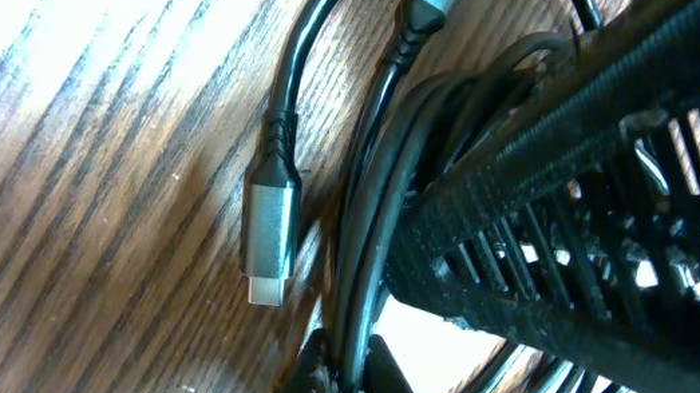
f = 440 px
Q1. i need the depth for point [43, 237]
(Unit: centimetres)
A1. Looks like 8.2 cm.

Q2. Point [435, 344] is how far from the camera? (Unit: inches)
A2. Roughly 5.0 in from the viewpoint.

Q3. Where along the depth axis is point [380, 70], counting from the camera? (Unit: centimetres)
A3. Maybe 10.4 cm.

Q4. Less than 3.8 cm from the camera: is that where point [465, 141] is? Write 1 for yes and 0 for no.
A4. 0

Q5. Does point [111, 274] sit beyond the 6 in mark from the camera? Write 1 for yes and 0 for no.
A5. 0

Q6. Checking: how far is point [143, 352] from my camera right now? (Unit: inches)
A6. Depth: 3.7 in.

